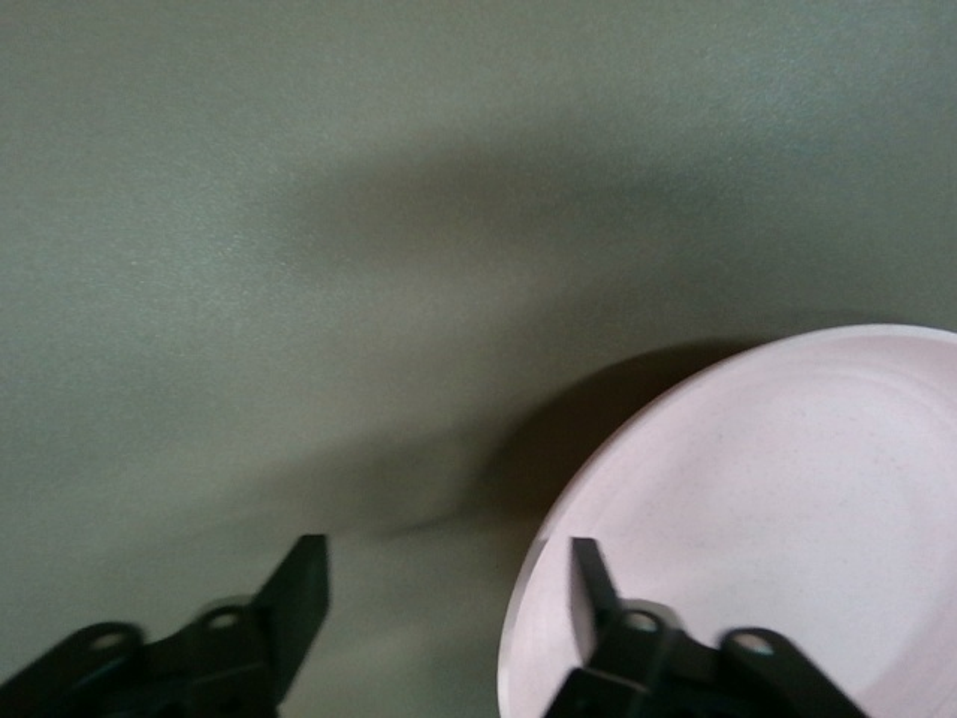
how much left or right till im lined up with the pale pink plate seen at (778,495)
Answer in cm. right: 10.8 centimetres
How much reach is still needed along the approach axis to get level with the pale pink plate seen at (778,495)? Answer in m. 0.028 metres
